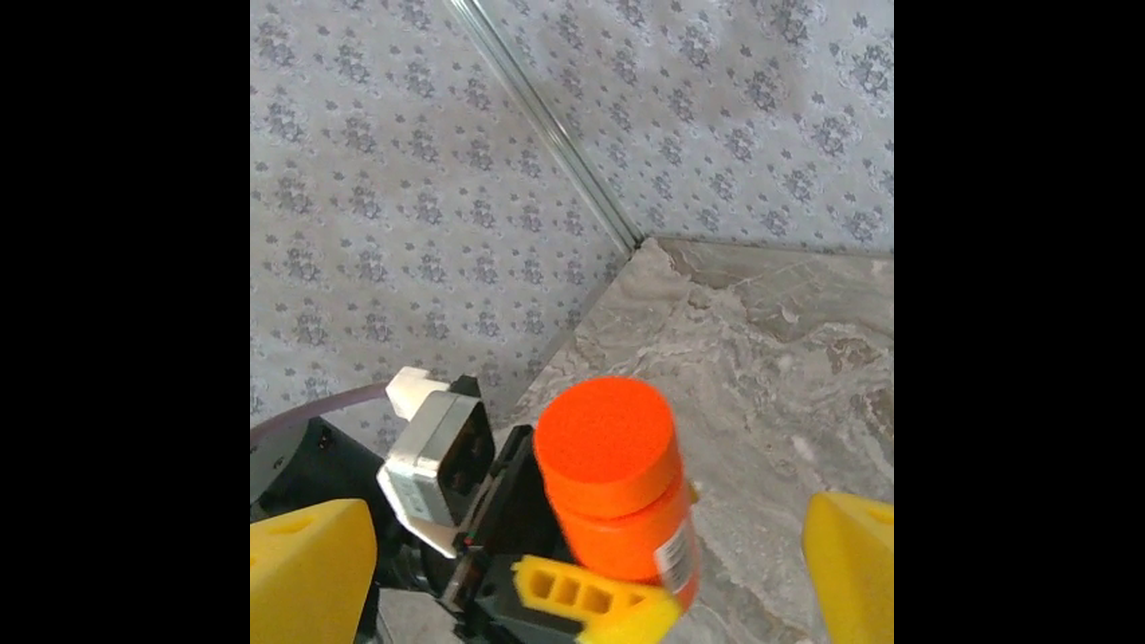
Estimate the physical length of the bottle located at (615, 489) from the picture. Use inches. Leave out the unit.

3.1

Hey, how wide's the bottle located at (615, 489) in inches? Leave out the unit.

1.9

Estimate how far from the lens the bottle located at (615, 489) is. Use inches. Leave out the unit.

6.6

